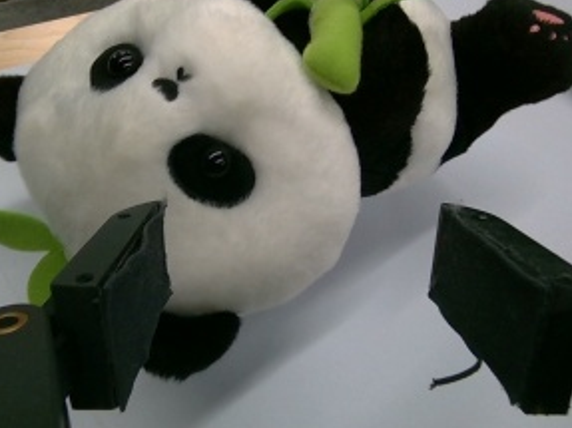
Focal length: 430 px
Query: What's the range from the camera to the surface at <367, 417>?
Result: 0.191 m
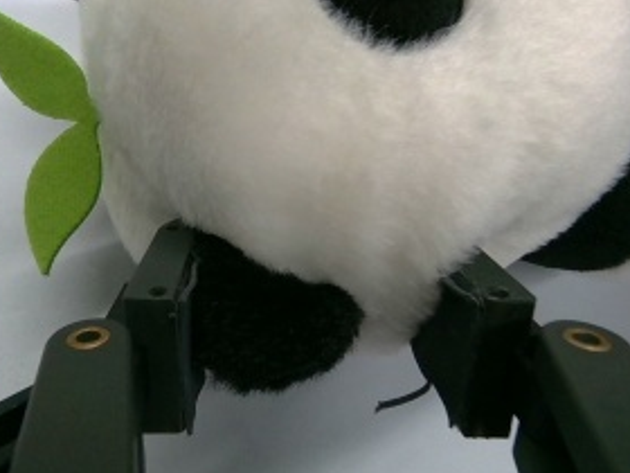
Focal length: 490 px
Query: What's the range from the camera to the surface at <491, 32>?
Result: 0.092 m
